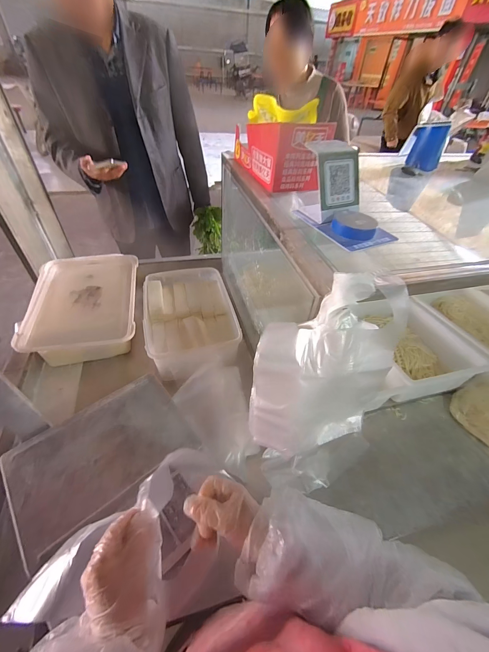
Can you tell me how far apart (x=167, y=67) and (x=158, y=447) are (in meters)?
1.26

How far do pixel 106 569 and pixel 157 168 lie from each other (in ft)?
3.93

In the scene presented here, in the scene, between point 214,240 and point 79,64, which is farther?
point 214,240

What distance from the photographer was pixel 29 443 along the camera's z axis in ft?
1.71

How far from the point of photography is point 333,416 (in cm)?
49.4

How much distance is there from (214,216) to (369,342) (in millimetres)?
1080

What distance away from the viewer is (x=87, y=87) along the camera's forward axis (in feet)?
3.05

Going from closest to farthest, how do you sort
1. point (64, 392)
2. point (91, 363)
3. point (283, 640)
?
1. point (283, 640)
2. point (64, 392)
3. point (91, 363)

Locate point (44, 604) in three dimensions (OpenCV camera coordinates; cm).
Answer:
(-23.6, 32.8, 32.3)

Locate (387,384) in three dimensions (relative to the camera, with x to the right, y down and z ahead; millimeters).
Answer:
(357, 146, 681)

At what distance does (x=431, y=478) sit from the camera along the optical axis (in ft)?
2.13

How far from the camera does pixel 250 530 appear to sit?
302 millimetres

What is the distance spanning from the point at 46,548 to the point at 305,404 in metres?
0.45

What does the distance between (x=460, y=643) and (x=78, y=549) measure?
1.313 ft

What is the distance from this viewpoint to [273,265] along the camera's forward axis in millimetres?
567

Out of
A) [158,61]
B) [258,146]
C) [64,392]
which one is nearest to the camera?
[258,146]

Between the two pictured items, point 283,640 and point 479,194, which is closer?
point 283,640

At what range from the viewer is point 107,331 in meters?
0.71

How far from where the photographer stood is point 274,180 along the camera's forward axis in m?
0.61

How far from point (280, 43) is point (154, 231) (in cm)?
96.2

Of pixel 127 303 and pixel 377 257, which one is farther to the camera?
pixel 377 257

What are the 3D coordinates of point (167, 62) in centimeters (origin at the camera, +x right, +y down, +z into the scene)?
(-27.8, -95.2, 98.9)

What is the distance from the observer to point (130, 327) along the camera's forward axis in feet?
2.30
